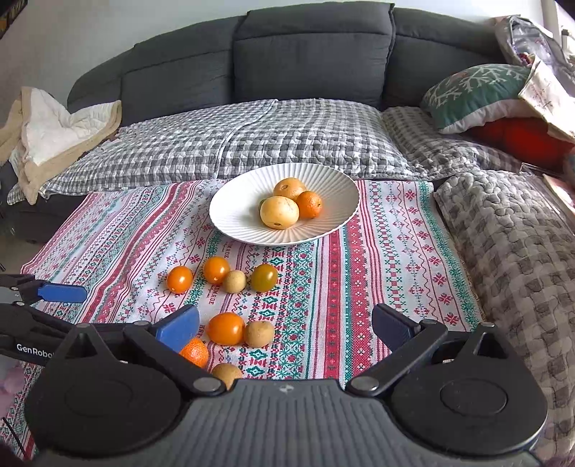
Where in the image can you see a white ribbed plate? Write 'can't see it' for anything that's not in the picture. (237, 215)
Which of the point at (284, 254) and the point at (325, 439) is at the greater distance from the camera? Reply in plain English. Between the point at (284, 254) and the point at (325, 439), the greater distance from the camera belongs to the point at (284, 254).
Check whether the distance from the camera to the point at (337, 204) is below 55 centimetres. yes
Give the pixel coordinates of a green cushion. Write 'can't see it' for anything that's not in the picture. (474, 93)
